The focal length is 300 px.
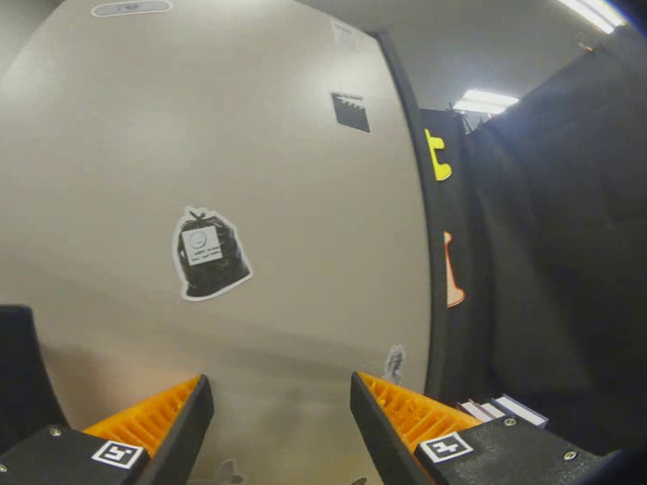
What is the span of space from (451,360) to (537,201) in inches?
29.68

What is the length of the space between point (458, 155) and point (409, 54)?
4.935ft

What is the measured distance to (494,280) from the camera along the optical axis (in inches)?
42.52

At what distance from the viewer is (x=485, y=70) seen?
2.06 metres

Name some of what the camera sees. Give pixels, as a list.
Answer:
- black bag-shaped sticker [210, 255]
- small dark square sticker [350, 111]
- cabinet door [201, 155]
- dark upright panel [7, 367]

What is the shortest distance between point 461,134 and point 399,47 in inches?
51.69

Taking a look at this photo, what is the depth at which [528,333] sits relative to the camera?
887 mm

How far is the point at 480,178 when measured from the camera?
1.25m

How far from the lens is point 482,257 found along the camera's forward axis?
114.2cm

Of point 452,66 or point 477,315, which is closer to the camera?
point 477,315

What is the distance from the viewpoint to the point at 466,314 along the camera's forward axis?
1052 mm

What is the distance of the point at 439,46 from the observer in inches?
72.65

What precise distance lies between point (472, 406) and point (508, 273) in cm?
71.4

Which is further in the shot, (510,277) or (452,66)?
(452,66)

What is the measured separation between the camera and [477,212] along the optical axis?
121.0cm

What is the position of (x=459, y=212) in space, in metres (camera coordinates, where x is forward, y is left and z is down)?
(1.194, -0.583, -0.149)

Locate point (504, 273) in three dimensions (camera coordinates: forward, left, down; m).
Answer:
(1.051, -0.728, 0.135)
